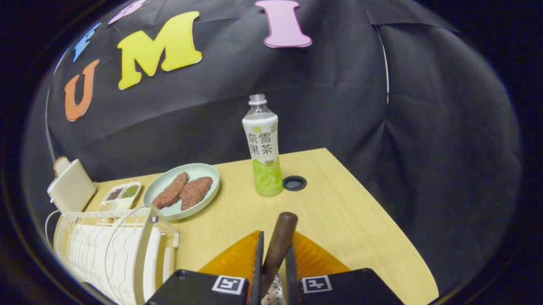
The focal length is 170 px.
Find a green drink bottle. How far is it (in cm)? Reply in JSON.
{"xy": [260, 121], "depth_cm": 24.2}
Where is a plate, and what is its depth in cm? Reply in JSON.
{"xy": [199, 170], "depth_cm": 41.4}
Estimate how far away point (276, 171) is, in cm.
30.2
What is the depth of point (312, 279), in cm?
6.4
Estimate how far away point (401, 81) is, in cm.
41.0
